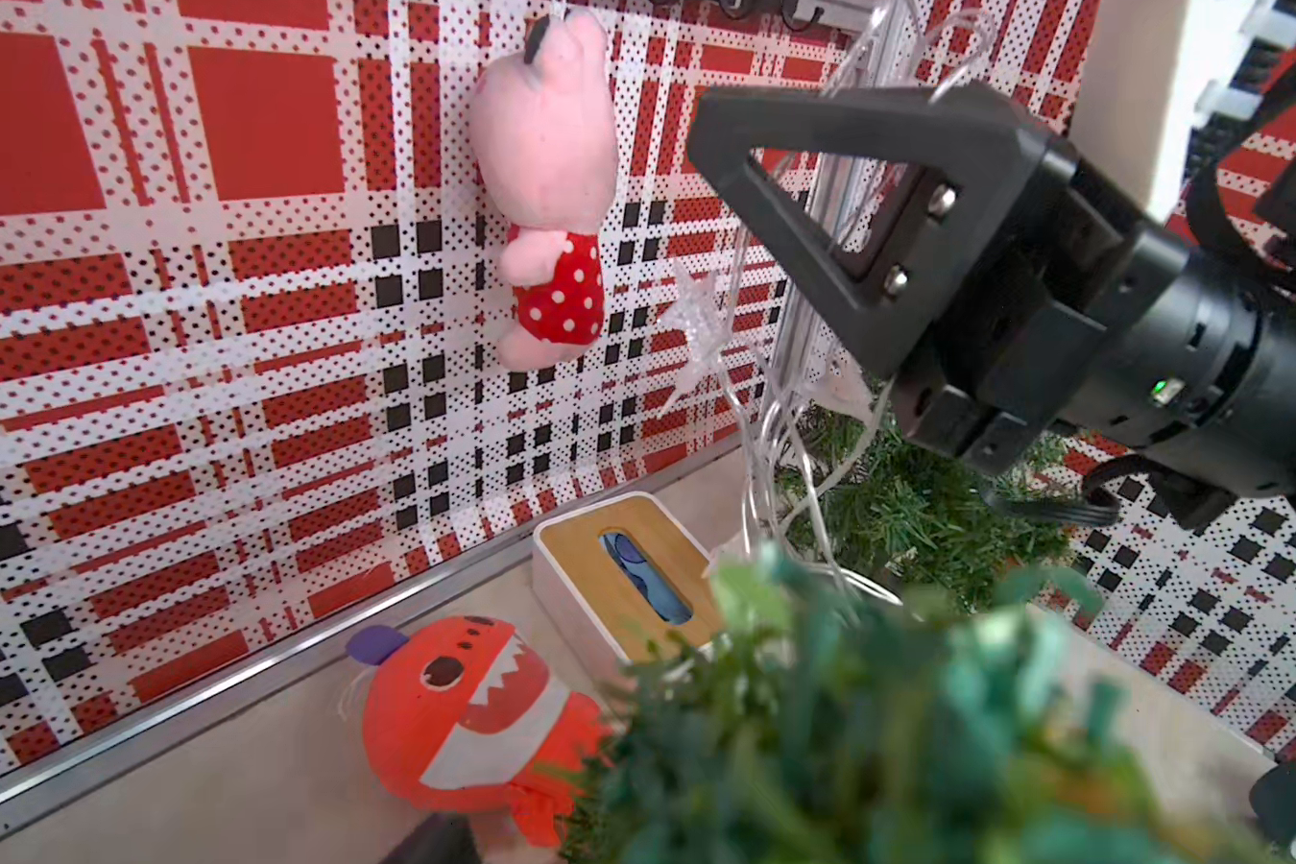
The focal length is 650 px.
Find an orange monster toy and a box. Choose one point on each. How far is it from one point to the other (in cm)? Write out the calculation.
Orange monster toy: at (471, 725), depth ~ 38.3 cm
Box: at (606, 616), depth ~ 50.0 cm
Offset in the image plane ~ 6.8 cm
Depth offset = 50.0 - 38.3 = 11.7 cm
Total distance = sqrt(offset in the image plane**2 + depth offset**2) = sqrt(6.8**2 + 11.7**2) = 13.5 cm
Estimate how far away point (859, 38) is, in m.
0.656
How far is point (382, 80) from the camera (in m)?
0.383
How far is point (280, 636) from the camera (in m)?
0.528
